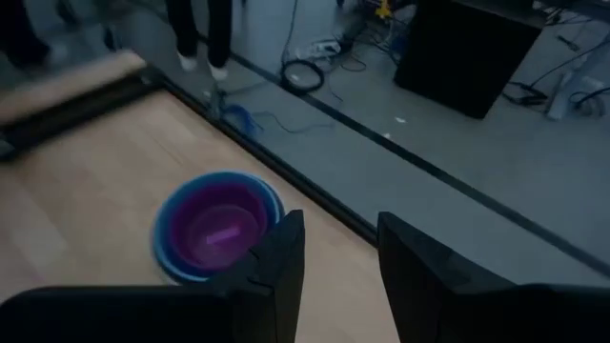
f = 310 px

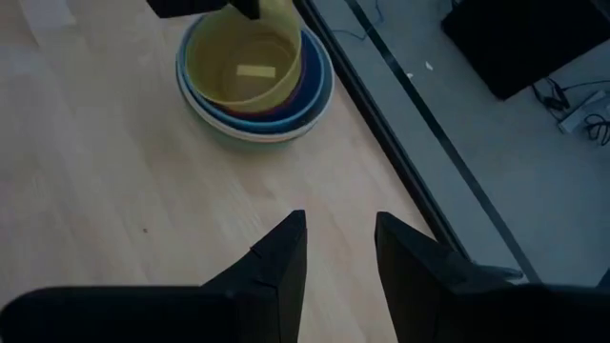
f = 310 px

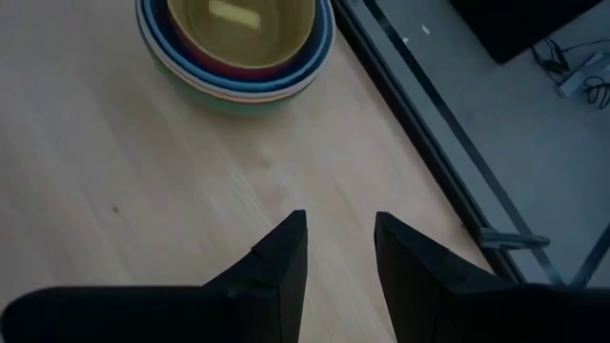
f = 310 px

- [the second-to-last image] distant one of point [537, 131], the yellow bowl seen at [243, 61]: point [537, 131]
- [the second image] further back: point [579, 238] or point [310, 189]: point [579, 238]
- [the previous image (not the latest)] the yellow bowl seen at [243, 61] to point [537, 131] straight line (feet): 6.8
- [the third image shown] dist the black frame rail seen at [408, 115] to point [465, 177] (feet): 3.9
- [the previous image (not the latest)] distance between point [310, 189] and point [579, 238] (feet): 6.4
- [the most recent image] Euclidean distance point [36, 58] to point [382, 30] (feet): 4.8
